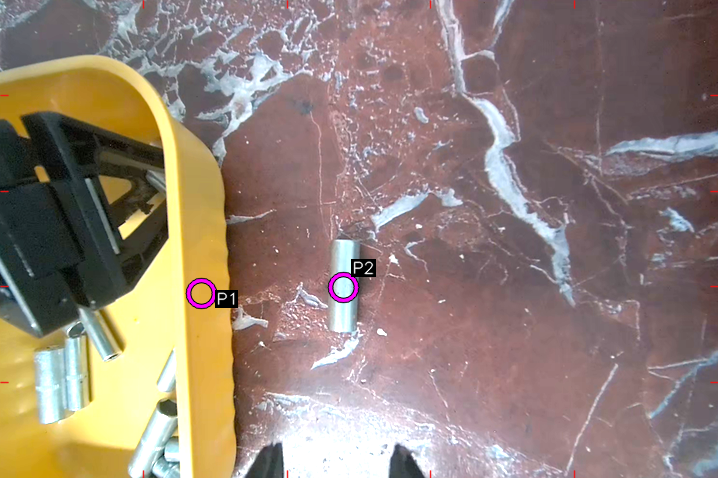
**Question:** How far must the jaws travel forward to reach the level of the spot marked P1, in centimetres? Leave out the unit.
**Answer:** 7.7

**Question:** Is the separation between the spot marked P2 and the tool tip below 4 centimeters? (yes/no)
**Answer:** No

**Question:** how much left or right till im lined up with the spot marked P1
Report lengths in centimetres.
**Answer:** left by 6.5

